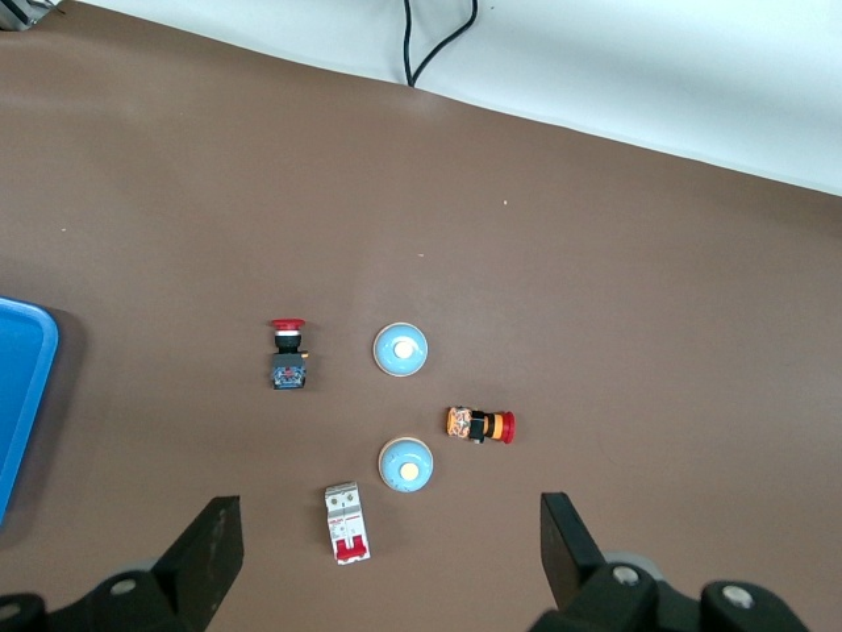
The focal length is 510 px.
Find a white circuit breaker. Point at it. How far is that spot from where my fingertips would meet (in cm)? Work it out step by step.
Where the fingertips would meet: at (390, 503), depth ≈ 16.4 cm
White circuit breaker: at (346, 526), depth ≈ 53.4 cm
Forward = object depth - fingertip depth = 53.4 - 16.4 = 37.0 cm
Right of the fingertips ≈ -7.0 cm
Down from the fingertips ≈ 15.9 cm
Total distance = √(forward² + right² + down²) = √(37.0² + (-7.0)² + 15.9²) = 40.9 cm
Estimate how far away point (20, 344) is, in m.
0.552
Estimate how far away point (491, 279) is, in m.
0.636
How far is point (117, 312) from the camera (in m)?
0.571
